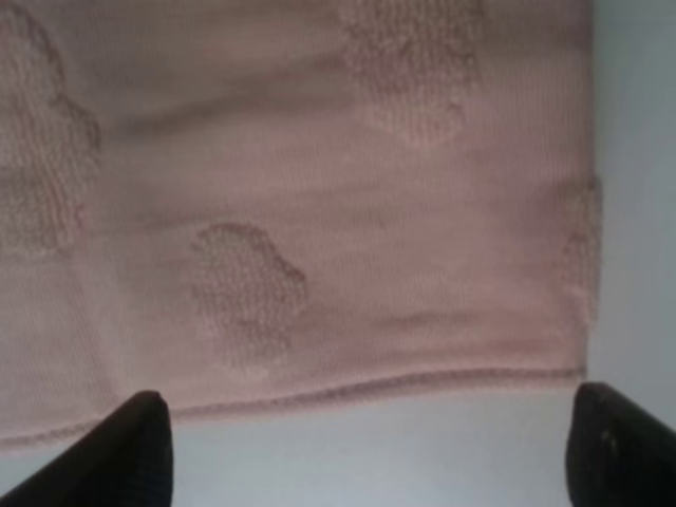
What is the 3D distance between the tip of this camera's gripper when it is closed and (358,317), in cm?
4.5

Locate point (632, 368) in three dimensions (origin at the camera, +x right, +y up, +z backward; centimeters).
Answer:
(7.8, -3.0, -17.4)

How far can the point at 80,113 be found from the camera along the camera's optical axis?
0.152 m

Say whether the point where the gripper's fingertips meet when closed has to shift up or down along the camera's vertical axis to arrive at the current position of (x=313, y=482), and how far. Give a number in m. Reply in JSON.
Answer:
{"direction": "down", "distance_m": 0.035}

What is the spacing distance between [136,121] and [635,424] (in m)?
0.122

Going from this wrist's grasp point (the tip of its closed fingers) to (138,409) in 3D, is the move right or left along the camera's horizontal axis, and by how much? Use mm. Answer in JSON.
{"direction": "left", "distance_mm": 38}

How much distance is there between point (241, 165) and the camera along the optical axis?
15.5cm

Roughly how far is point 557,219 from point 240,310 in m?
0.082

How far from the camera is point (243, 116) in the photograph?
0.498ft

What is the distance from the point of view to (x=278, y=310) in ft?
0.542

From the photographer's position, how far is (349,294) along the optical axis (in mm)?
164

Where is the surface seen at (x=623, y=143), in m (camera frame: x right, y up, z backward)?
(0.066, 0.027, -0.154)

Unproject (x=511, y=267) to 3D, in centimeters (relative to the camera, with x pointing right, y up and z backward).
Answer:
(4.2, -0.3, -16.1)

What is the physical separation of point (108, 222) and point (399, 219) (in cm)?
7.2

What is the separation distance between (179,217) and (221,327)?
0.031 metres

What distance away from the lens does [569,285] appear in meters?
0.163

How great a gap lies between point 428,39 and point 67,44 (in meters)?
0.082

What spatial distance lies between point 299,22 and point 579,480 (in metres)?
0.111

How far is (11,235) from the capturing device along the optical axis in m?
0.160

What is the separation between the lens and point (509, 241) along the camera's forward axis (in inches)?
6.24

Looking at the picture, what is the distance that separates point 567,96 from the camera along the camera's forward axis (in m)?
0.146

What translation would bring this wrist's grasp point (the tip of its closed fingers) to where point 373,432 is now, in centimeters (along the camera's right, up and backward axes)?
(0.5, -2.0, -5.9)
